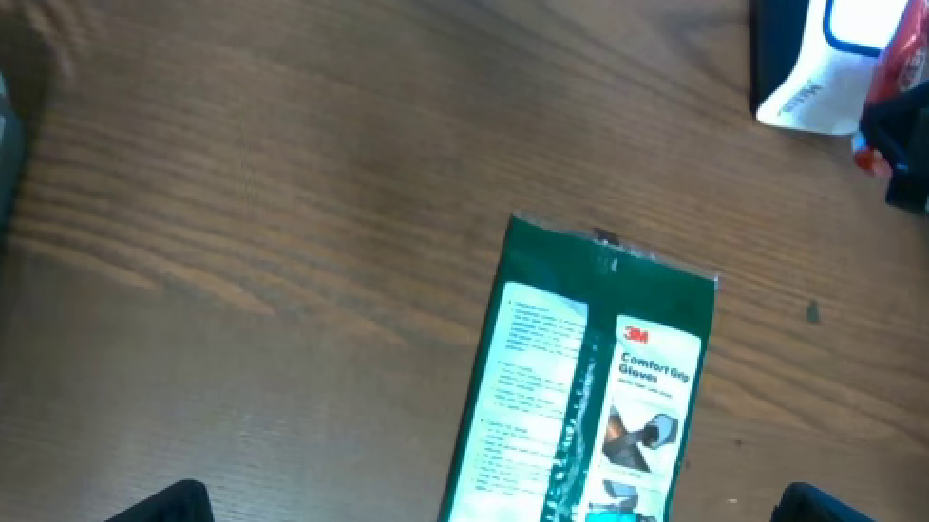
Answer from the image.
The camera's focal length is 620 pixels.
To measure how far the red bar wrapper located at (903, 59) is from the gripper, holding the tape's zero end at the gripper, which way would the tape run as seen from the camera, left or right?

right

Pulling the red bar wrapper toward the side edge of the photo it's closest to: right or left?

right

